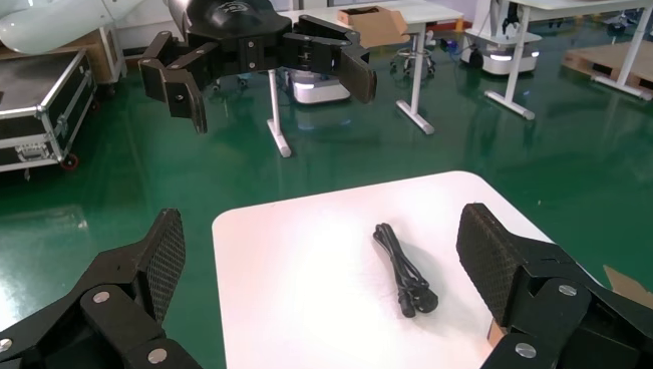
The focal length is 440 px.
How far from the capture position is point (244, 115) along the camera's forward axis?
317.5cm

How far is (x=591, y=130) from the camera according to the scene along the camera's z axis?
114.93 inches

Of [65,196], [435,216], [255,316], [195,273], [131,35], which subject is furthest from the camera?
[131,35]

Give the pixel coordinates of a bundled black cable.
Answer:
(403, 270)

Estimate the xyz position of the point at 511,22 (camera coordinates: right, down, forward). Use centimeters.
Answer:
(154.4, -136.7, 384.2)

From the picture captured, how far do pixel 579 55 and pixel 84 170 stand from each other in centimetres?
389.5

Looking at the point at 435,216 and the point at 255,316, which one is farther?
the point at 435,216

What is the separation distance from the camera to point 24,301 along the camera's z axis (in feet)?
5.332

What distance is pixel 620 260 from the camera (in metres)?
1.886

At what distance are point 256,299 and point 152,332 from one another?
0.629 meters

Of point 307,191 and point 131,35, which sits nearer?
point 307,191

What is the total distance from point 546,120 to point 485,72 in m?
0.993

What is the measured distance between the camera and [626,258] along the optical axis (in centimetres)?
189.4

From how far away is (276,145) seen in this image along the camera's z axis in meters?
2.760

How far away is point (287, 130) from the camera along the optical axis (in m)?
2.951

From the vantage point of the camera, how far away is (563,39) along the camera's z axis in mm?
4702

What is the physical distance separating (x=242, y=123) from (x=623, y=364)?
3073 millimetres

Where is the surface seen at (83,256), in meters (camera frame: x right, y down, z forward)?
(-1.087, 0.320, 1.862)
